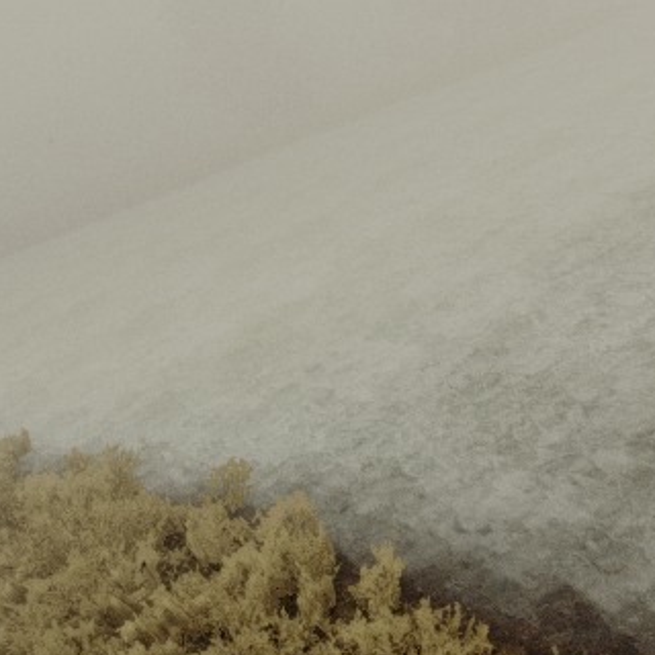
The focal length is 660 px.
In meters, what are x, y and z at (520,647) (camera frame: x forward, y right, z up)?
(4.45, 1.25, -1.99)

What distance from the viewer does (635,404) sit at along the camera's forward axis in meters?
6.13

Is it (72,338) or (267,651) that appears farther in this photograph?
(72,338)

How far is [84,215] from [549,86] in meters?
32.4

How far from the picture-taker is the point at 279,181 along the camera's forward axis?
32.0 metres

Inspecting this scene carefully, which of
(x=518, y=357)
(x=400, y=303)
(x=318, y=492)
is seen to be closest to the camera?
(x=318, y=492)

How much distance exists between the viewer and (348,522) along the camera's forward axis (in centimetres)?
633

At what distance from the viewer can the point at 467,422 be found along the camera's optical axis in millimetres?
7023

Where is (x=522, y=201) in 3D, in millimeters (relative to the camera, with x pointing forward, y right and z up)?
(13381, 4159, 2687)

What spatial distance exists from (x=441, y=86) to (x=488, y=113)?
16.9 meters

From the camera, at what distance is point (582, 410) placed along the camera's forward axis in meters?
6.39

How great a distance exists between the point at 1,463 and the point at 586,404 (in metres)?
7.97

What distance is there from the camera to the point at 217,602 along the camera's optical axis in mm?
5738

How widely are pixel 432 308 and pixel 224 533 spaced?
5019mm

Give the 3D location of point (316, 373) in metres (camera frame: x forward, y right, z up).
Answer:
(9.72, -0.13, -0.61)

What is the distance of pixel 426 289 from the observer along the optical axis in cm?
1098

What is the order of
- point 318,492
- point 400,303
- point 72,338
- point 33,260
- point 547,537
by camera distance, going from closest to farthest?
point 547,537, point 318,492, point 400,303, point 72,338, point 33,260

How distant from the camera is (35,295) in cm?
2796

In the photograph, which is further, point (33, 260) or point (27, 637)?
point (33, 260)

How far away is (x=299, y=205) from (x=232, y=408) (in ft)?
51.6

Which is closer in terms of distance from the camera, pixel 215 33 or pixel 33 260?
pixel 33 260

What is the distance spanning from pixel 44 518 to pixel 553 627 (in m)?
5.01

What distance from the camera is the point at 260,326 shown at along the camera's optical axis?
12.8 m
